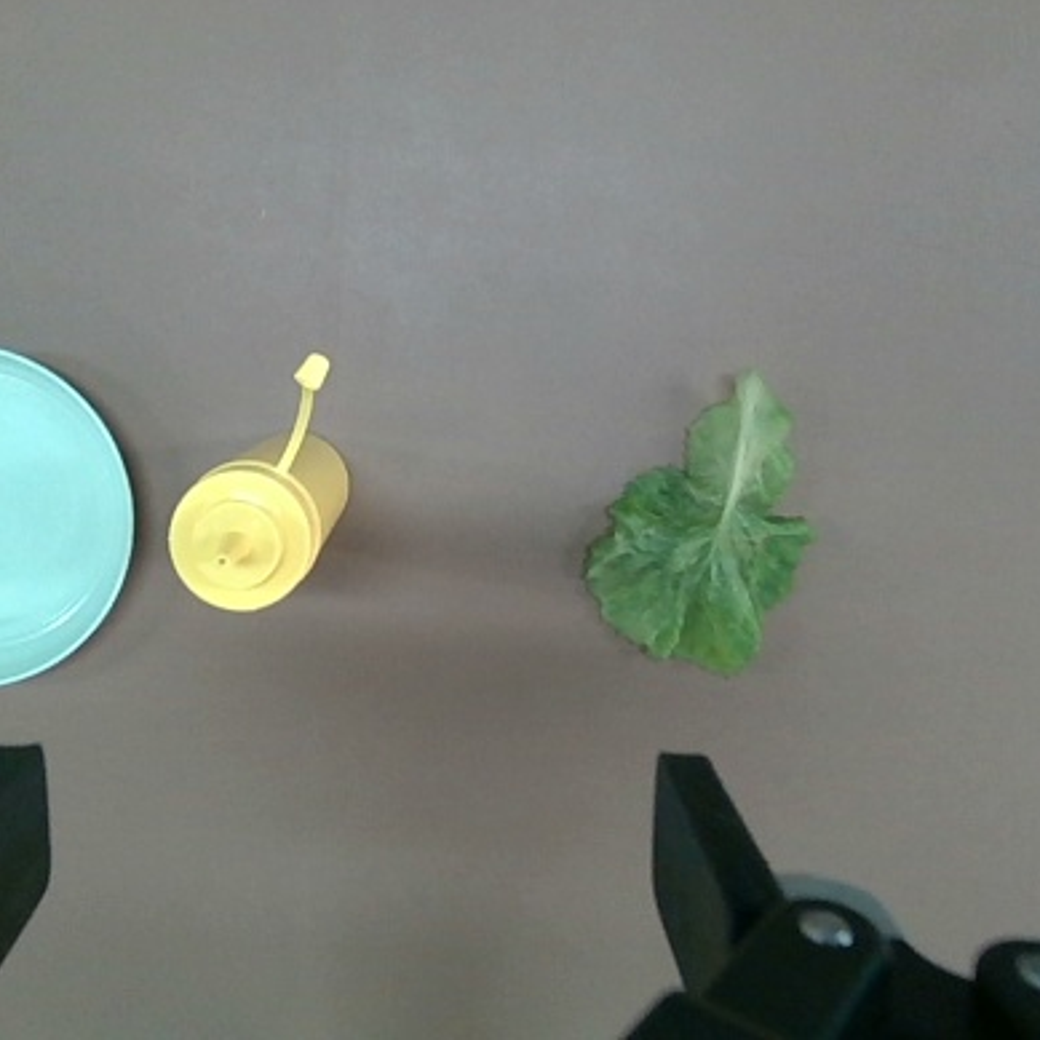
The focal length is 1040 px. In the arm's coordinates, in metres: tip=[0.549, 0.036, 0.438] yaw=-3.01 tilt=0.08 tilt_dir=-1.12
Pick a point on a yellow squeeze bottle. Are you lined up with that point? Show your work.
Yellow squeeze bottle: pixel (252, 520)
Going straight down, the gripper lands at: (423, 473)
Offset right in the image ≈ -0.068 m
Offset up in the image ≈ 0.001 m
Image right, in the arm's axes = (cos(yaw), sin(yaw)) = (cos(-3.01), sin(-3.01)) = (-0.991, -0.131)
Image up, in the arm's axes = (-sin(yaw), cos(yaw)) = (0.131, -0.991)
Move = offset right * image right + offset up * image up = -0.068 * (-0.991, -0.131) + 0.001 * (0.131, -0.991) = (0.068, 0.008) m
Target = tip + move = (0.549, 0.036) + (0.068, 0.008) = (0.617, 0.044) m
Distance to move = sqrt(0.068^2 + 0.008^2) = 0.068 m
Lined up (within 0.02 m)? 0.068 >= 0.02, so no
